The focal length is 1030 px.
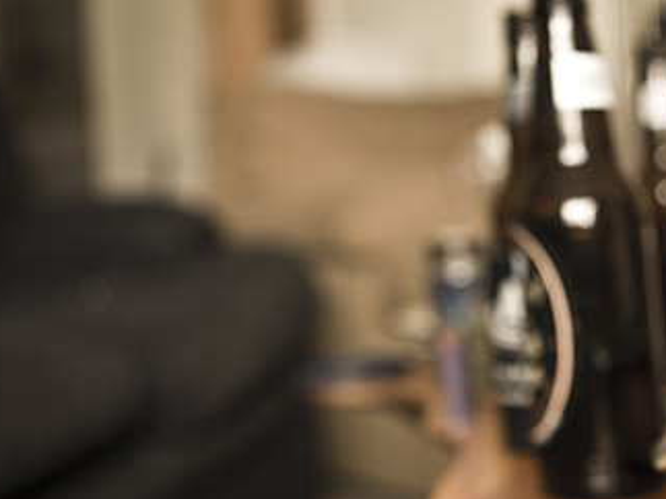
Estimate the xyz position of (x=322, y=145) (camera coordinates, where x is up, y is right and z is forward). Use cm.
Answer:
(24, -2, 243)

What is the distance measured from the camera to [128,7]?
4.44 m

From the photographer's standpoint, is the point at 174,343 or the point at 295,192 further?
the point at 295,192

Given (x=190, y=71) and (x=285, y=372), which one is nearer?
(x=285, y=372)

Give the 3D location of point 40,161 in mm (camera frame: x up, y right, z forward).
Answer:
(392, -1247, 4801)

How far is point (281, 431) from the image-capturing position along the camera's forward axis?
6.89 ft

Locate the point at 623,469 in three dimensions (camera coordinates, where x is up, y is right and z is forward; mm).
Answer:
(-136, 178, 629)

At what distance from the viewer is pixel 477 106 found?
7.70 ft

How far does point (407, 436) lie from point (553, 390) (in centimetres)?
163

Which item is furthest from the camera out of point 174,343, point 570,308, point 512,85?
point 174,343

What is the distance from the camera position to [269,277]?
6.97 feet

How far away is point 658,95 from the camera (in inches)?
34.0

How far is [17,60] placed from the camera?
15.7 feet

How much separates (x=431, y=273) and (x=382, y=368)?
0.28 metres

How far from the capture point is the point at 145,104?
175 inches

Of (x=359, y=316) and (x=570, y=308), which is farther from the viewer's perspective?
(x=359, y=316)

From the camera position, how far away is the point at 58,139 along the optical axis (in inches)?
188

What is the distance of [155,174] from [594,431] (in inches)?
157

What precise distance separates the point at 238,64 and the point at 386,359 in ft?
8.40

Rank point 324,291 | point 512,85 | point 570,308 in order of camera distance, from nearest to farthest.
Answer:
point 570,308, point 512,85, point 324,291

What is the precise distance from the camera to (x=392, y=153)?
2.36 m

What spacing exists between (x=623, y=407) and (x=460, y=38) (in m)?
2.44

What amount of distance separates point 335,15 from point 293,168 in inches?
44.9
